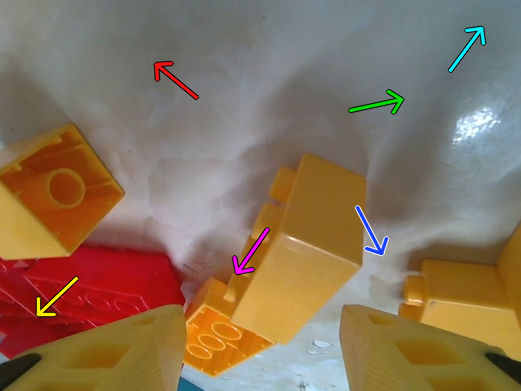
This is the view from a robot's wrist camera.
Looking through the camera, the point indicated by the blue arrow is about 10.7 cm away.
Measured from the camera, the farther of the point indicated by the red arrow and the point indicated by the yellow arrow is the point indicated by the yellow arrow.
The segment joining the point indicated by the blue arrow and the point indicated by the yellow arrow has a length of 18.0 cm.
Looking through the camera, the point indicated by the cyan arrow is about 6.2 cm away.
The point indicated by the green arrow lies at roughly 7.4 cm from the camera.
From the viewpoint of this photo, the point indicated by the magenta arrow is 8.8 cm away.
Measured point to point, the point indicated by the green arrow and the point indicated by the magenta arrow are 6.0 cm apart.
